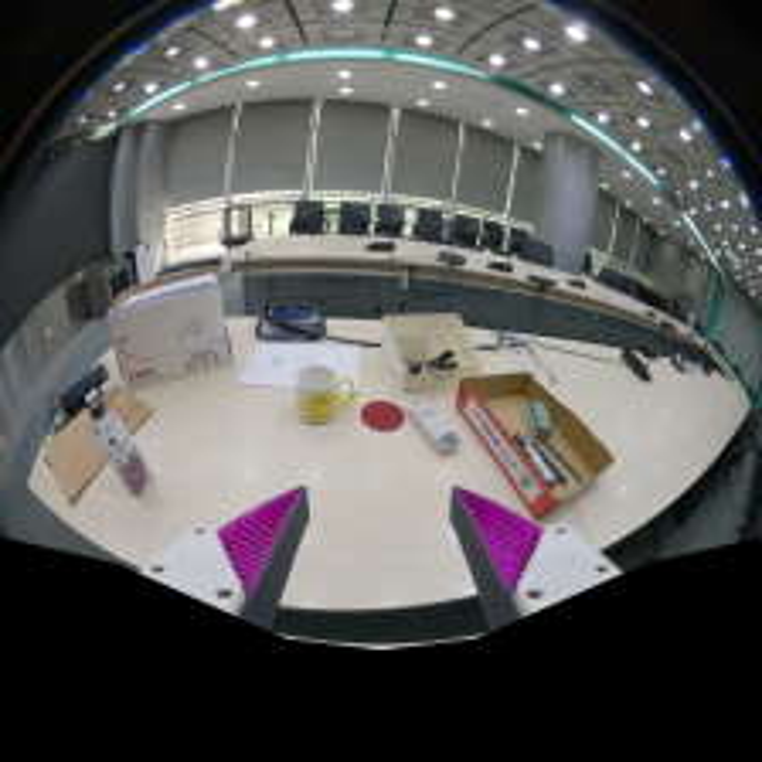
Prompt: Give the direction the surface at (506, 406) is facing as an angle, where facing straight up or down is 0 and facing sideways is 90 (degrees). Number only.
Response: 3

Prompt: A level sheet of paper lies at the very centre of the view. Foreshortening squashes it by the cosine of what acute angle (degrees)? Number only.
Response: 54

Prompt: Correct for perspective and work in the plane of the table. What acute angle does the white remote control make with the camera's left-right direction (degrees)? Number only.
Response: 63

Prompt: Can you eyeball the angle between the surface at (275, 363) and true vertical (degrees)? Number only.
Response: 89

